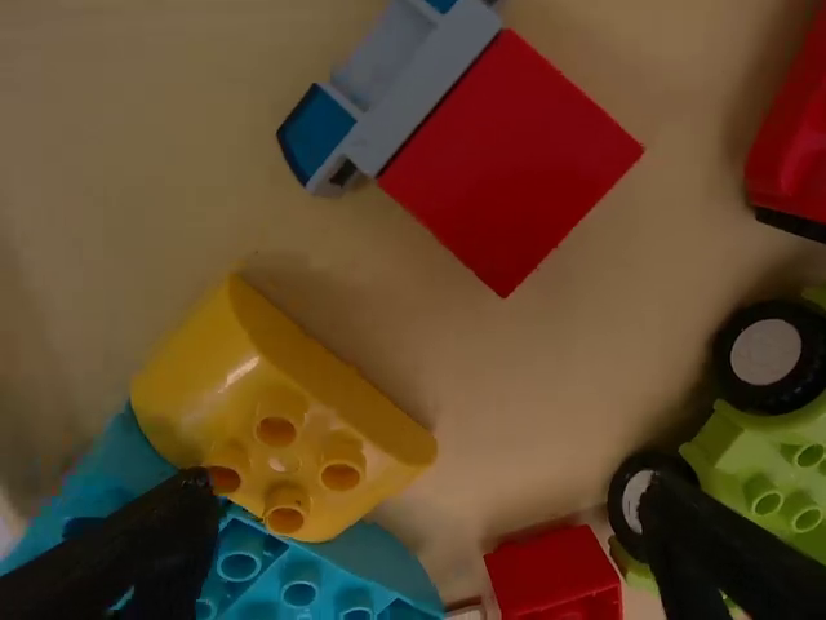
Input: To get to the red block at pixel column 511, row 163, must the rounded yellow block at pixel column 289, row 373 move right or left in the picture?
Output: Right
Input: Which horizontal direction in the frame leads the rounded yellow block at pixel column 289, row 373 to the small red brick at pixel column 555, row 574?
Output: Right
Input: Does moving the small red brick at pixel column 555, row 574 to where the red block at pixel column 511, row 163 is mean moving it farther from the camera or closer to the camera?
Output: Closer
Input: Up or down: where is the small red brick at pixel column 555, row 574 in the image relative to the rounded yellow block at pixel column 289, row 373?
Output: Down
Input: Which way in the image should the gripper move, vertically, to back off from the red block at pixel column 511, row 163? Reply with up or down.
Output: Down
